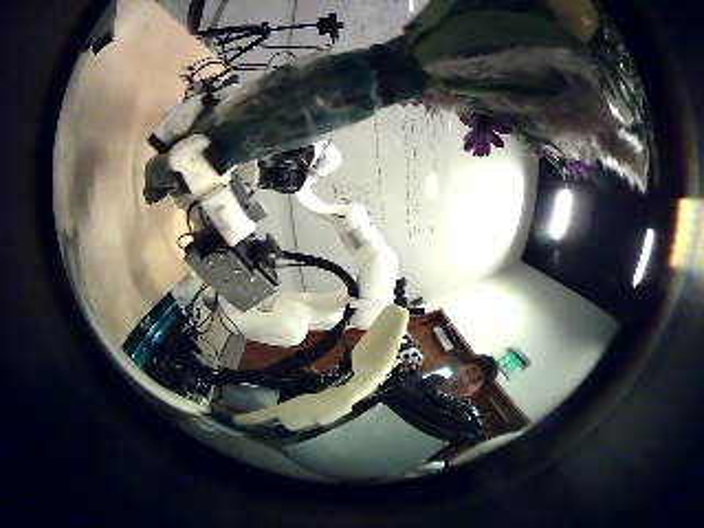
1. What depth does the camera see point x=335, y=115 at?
About 6.2 centimeters.
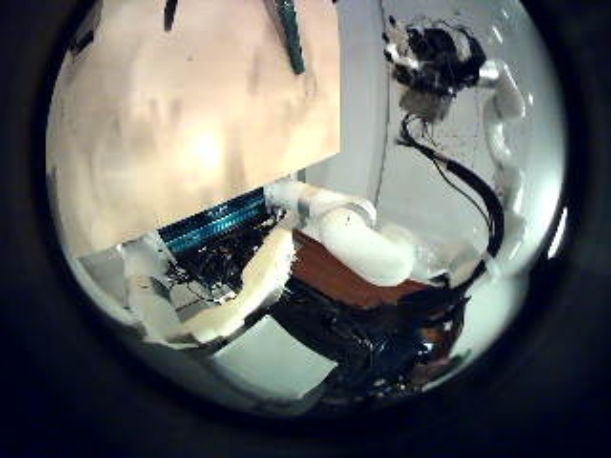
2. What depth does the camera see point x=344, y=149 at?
About 118.9 centimeters.
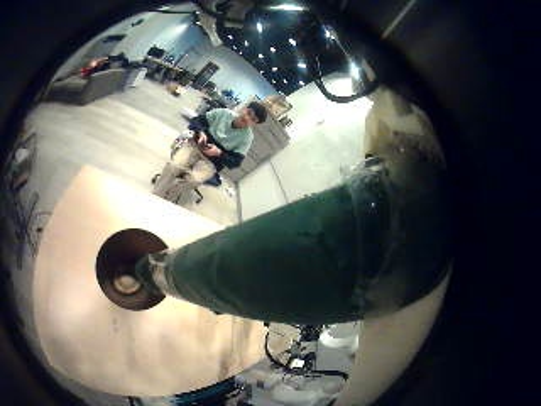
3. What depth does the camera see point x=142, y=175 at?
About 121.2 centimeters.
